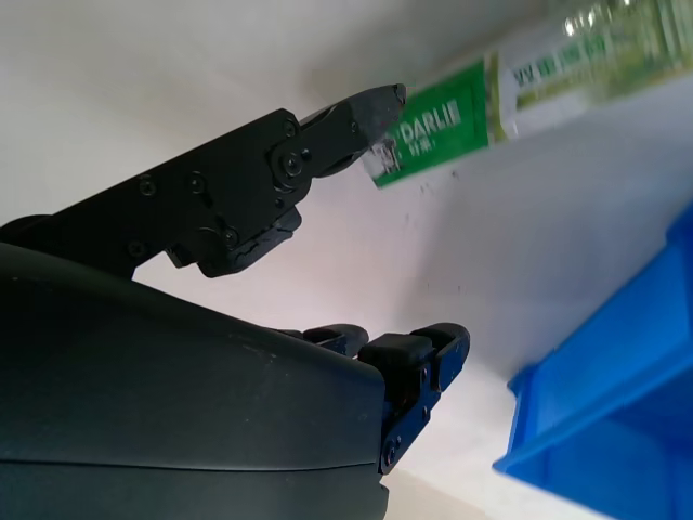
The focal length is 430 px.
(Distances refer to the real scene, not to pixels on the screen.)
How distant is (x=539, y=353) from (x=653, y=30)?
0.223 m

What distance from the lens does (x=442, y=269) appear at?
276 mm

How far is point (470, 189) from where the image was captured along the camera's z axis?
0.753ft

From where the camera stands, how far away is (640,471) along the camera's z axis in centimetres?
28.9

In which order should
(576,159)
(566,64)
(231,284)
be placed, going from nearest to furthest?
(566,64)
(576,159)
(231,284)

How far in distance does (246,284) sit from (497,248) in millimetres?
194

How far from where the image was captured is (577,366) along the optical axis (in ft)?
0.806

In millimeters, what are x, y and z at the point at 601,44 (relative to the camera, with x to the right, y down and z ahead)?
(81, -71, 139)

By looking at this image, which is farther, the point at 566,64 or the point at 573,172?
the point at 573,172

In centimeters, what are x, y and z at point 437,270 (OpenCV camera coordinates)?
(5.4, 0.6, 27.8)

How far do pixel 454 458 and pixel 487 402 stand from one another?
154 millimetres

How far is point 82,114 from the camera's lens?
0.268m

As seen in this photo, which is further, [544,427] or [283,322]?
[283,322]

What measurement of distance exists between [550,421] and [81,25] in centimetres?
33.9

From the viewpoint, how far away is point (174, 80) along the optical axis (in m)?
0.235

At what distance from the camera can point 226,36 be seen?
210 mm

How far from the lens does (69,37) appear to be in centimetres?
23.3

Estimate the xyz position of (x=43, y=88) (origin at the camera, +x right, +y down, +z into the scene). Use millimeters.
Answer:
(-194, -107, 262)

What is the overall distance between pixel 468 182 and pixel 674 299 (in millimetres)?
108

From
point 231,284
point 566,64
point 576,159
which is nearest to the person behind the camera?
point 566,64

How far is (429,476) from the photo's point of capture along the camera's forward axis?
0.552 m

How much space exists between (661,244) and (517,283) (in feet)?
0.255

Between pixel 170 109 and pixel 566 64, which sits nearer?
pixel 566 64
